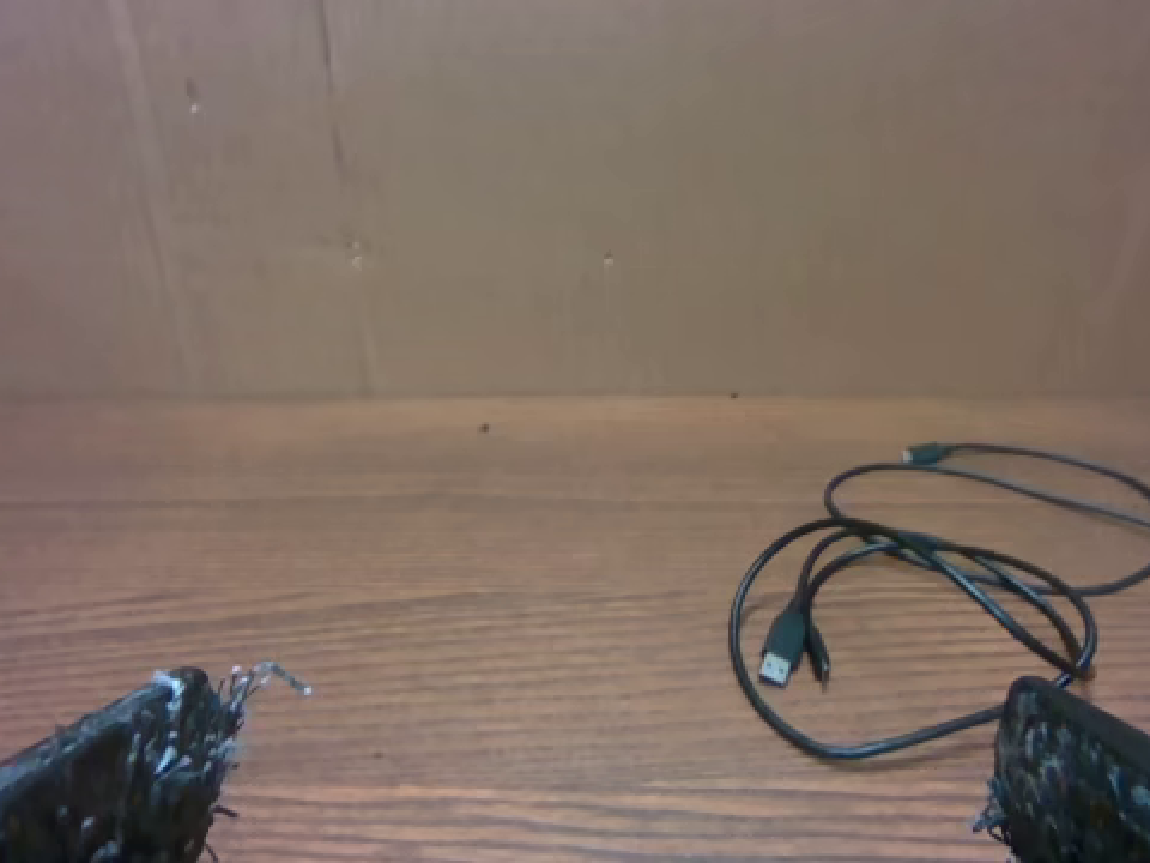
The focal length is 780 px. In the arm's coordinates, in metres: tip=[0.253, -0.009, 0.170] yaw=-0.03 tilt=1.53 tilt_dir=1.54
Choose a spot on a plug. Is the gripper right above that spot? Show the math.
Plug: pixel (787, 634)
Going straight down, the gripper lands: below the image
Error right in the image ≈ 0.079 m
Error up in the image ≈ 0.214 m
Image right, in the arm's axes = (cos(yaw), sin(yaw)) = (cos(-0.03), sin(-0.03)) = (1.000, -0.030)
Image up, in the arm's axes = (-sin(yaw), cos(yaw)) = (0.030, 1.000)
Move = error right · image right + error up · image up = 0.079 · (1.000, -0.030) + 0.214 · (0.030, 1.000) = (0.085, 0.212) m
Target = tip + move = (0.253, -0.009) + (0.085, 0.212) = (0.338, 0.203) m
Length of the move = √(0.085² + 0.212²) = 0.228 m
Lined up (within 0.02 m)? 0.228 ≥ 0.02, so no
